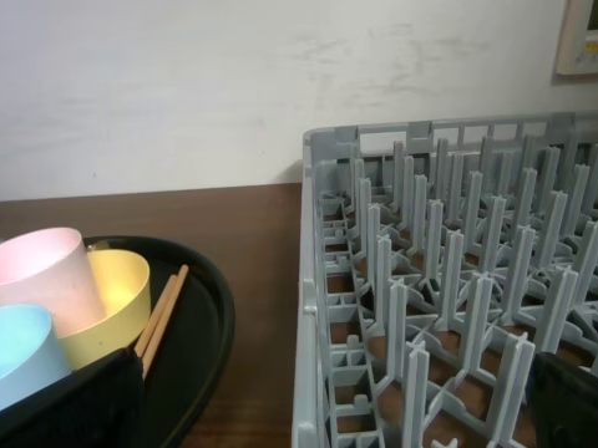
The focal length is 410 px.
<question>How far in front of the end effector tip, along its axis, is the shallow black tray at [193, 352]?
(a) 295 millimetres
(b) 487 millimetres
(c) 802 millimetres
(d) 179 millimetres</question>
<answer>d</answer>
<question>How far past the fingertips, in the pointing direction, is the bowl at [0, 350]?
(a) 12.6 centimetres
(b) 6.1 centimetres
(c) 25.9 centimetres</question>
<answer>a</answer>
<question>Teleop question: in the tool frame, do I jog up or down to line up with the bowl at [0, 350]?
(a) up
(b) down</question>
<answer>b</answer>
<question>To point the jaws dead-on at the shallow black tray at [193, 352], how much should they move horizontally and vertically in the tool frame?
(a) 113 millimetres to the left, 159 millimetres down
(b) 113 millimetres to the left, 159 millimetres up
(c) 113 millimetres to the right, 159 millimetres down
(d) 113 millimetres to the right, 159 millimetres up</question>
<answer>a</answer>
